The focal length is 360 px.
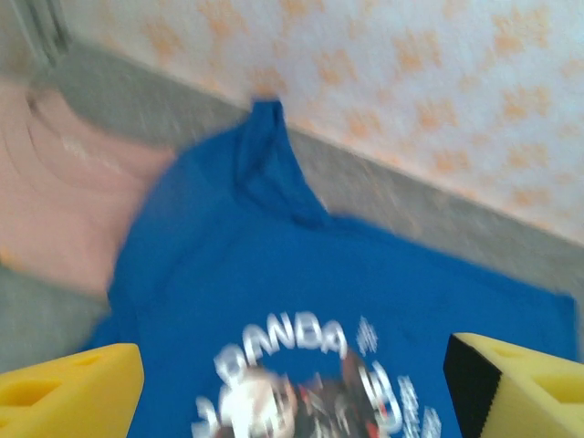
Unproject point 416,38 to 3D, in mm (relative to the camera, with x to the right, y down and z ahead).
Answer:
(135, -190, 374)

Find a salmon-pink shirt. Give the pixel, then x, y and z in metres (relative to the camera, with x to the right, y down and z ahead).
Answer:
(55, 210), at (-0.217, -0.009, 0.332)

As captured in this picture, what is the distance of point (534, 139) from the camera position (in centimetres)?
44.6

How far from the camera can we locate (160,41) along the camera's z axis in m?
0.455

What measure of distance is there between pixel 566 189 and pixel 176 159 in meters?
0.532

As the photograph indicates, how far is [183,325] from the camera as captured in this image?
33.6 cm

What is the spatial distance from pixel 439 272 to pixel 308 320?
0.196m

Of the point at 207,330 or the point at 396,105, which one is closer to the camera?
the point at 207,330

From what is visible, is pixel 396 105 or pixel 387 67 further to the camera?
pixel 396 105

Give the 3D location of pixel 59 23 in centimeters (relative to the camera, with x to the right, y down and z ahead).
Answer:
(-29.1, -25.1, 45.4)

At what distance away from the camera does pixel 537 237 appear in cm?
54.9

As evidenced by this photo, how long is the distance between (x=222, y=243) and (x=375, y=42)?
273mm

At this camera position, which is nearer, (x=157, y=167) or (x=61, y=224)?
(x=61, y=224)

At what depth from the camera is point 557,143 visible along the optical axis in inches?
17.45

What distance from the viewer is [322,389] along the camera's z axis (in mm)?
370

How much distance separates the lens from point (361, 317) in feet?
1.352

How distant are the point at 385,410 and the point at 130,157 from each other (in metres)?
0.380

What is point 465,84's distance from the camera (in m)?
0.405
